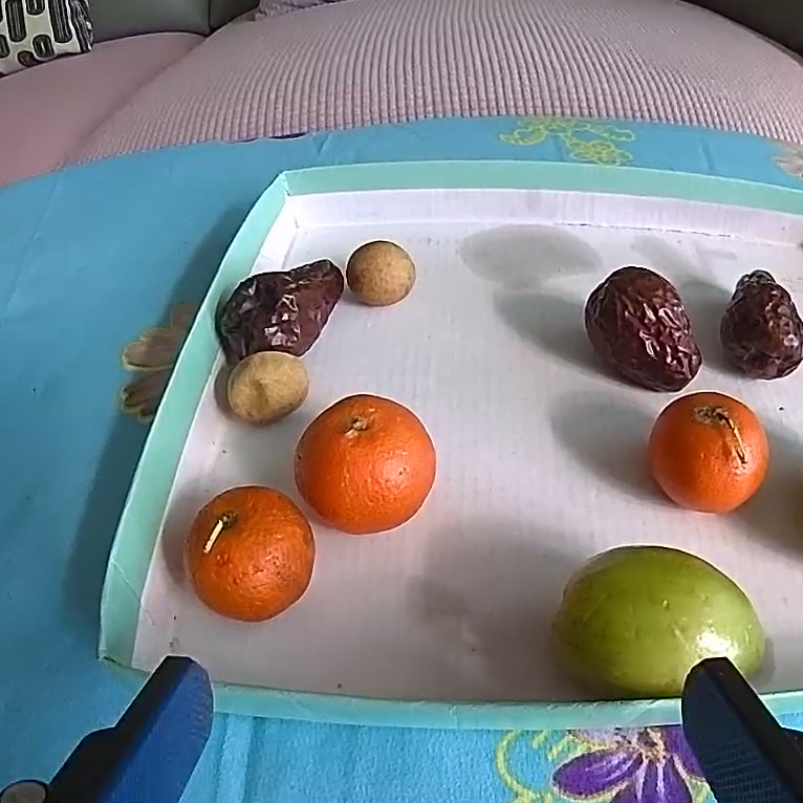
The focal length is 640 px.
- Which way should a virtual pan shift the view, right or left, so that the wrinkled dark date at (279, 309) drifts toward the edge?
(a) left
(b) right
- (b) right
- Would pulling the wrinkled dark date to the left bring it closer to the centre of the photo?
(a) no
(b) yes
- (a) no
